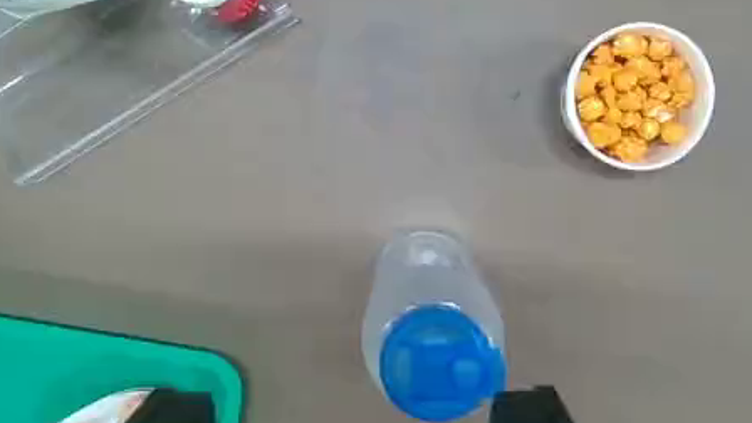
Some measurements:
In reality, the blue cap is 6.3 cm wide.
